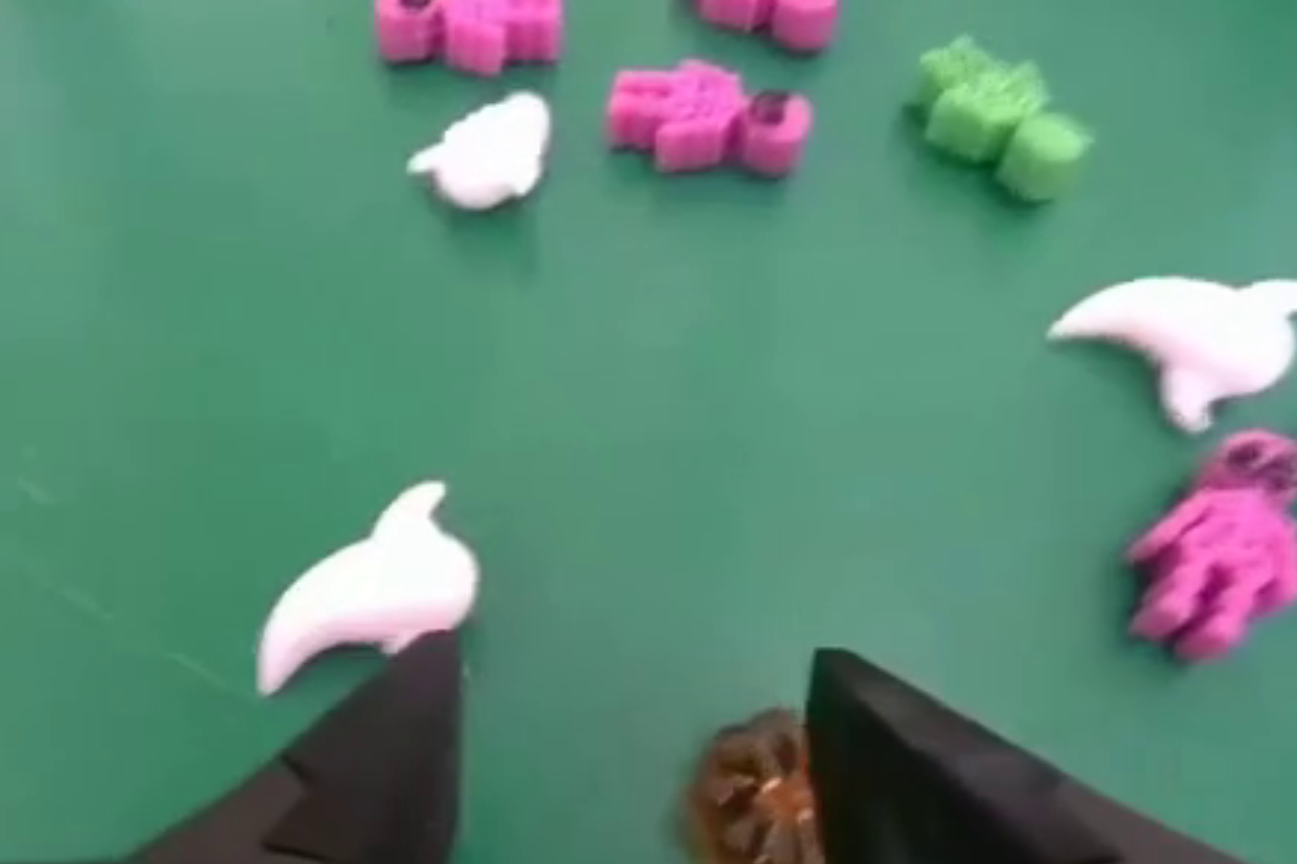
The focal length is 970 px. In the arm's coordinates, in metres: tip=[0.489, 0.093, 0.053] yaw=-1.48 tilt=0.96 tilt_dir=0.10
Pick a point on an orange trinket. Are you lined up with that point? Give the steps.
Orange trinket: pixel (755, 815)
Going straight down, the gripper lands at: (632, 762)
Offset right in the picture ≈ 0.015 m
Offset up in the picture ≈ -0.007 m
Picture right, in the arm's axes = (cos(yaw), sin(yaw)) = (cos(-1.48), sin(-1.48)) = (0.091, -0.996)
Picture up, in the arm's axes = (-sin(yaw), cos(yaw)) = (0.996, 0.091)
Move = offset right × picture right + offset up × picture up = 0.015 × (0.091, -0.996) + (-0.007) × (0.996, 0.091) = (-0.006, -0.016) m
Goal = tip + move = (0.489, 0.093) + (-0.006, -0.016) = (0.483, 0.077) m
Distance to move = √((-0.006)² + (-0.016)²) = 0.017 m
Lined up (within 0.02 m)? 0.017 < 0.02, so yes
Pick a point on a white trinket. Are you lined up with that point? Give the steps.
White trinket: pixel (369, 586)
Going straight down, the gripper lands at: (632, 762)
Offset right in the picture ≈ -0.035 m
Offset up in the picture ≈ 0.021 m
Picture right, in the arm's axes = (cos(yaw), sin(yaw)) = (cos(-1.48), sin(-1.48)) = (0.091, -0.996)
Picture up, in the arm's axes = (-sin(yaw), cos(yaw)) = (0.996, 0.091)
Move = offset right × picture right + offset up × picture up = -0.035 × (0.091, -0.996) + 0.021 × (0.996, 0.091) = (0.018, 0.037) m
Goal = tip + move = (0.489, 0.093) + (0.018, 0.037) = (0.507, 0.130) m
Distance to move = √(0.018² + 0.037²) = 0.041 m
Lined up (within 0.02 m)? 0.041 ≥ 0.02, so no
